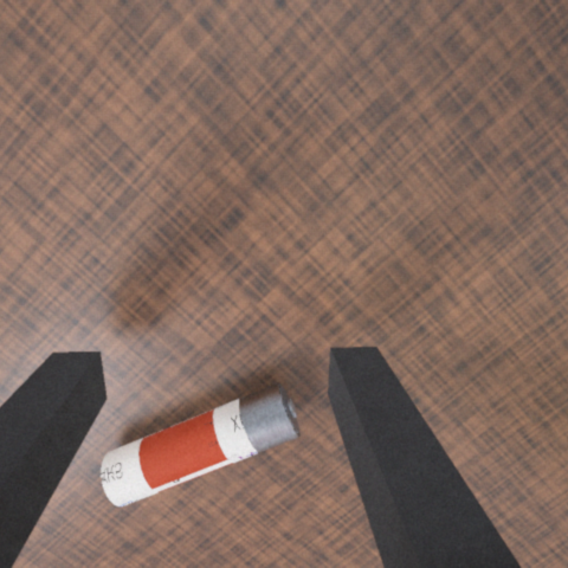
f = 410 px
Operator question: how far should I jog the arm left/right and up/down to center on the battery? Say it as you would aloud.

six millimetres left / twenty-seven millimetres down

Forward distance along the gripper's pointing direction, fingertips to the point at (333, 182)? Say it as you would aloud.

twenty-two millimetres

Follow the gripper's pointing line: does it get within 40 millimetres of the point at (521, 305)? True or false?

false

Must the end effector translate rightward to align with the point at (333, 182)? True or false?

true

